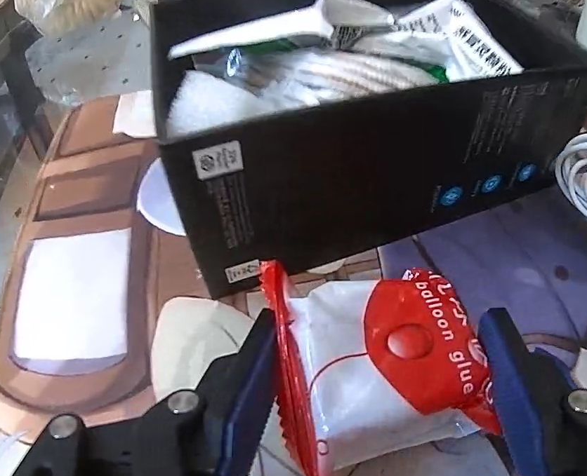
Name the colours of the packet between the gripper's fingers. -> Red and white
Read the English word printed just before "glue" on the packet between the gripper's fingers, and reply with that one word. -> Balloon
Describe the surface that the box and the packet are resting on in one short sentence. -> They are on a surface printed with a colourful, cartoon-like design.
What's the camera's distance to the point at 570,29? Use a full sentence. -> Measured from the camera, the point at 570,29 is 345 mm away.
Does the camera see the point at 111,41 at a greater distance than the point at 374,143? -> yes
Let me know the depth of the point at 154,298. Use a full sentence. -> The point at 154,298 lies at roughly 164 mm from the camera.
What is the distance between the camera and the black box located at 360,160? Use a full sentence. -> The black box located at 360,160 lies at roughly 132 mm from the camera.
